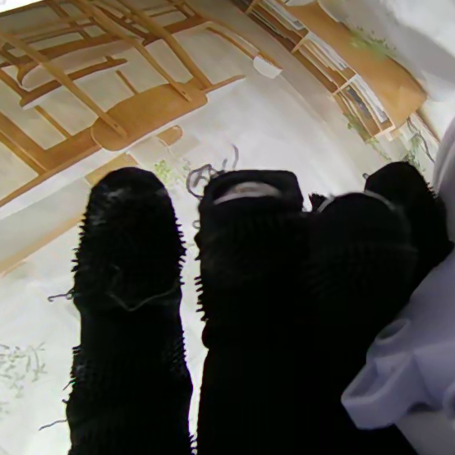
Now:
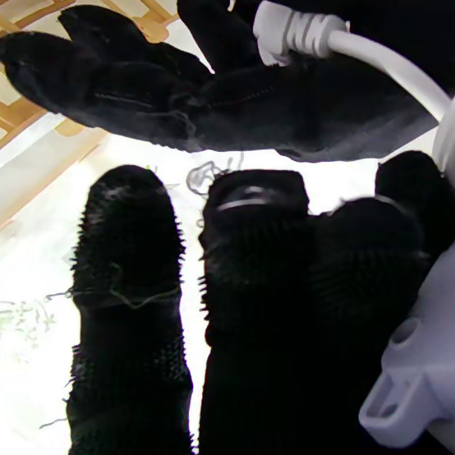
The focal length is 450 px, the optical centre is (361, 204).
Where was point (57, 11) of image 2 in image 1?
[108, 68]
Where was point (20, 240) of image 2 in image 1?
[28, 282]
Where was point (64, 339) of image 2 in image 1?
[50, 392]
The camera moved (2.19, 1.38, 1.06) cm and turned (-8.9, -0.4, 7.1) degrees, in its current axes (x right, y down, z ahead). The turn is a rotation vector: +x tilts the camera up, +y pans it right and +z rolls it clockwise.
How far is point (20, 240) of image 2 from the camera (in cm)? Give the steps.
Match in image 1: (28, 282)
Lens distortion: small
Corrected for the turn = (28, 282) rotated by (8.9, 0.4, -7.1) degrees = (47, 250)
Parallax in x = 47 - 20 = 27 px
Pixels from centre = 47 - 361 = -314 px
Depth = (focal length * move right - pixels from centre * move ahead) / parallax = (450 * 2.19 - (-314) * 1.06) / 27 = (985.5 - (-332.84)) / 27 = 1318.34 / 27 = 48.8 cm
